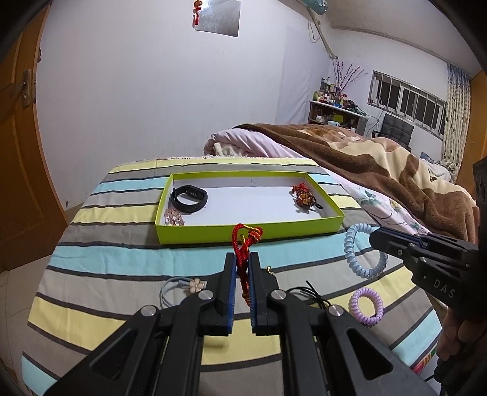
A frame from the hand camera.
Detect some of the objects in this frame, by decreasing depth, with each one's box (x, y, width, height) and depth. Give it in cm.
1. green shallow box: [155, 171, 189, 74]; 33.8 cm
2. black fitness band: [170, 185, 38, 29]; 31.6 cm
3. red beaded bracelet: [291, 183, 32, 27]; 31.5 cm
4. purple coiled hair tie: [349, 288, 35, 38]; 16.5 cm

